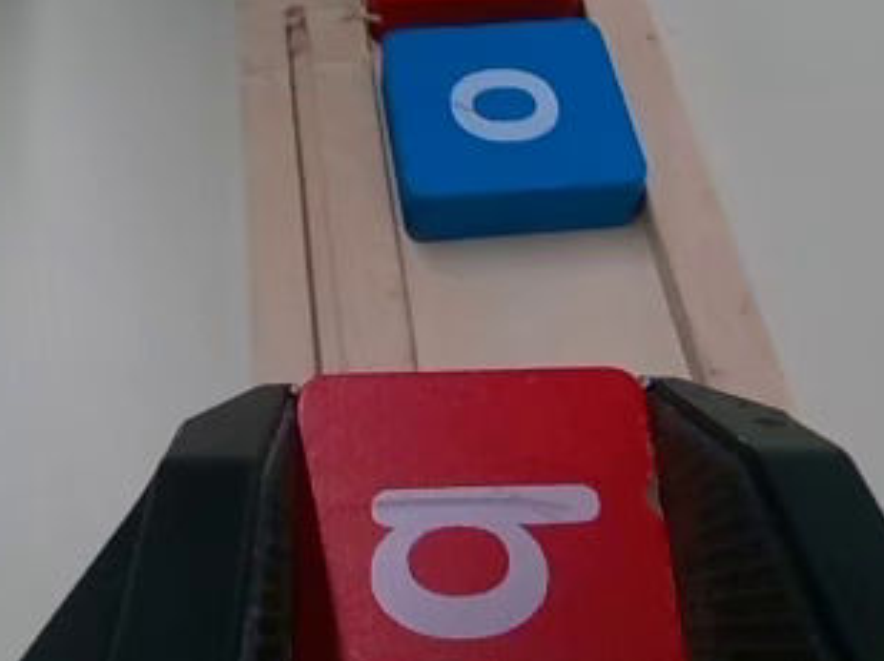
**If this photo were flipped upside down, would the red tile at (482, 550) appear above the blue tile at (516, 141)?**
yes

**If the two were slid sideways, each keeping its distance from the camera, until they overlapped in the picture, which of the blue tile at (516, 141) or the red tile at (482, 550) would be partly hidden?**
the blue tile

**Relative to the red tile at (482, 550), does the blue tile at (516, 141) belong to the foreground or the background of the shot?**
the background

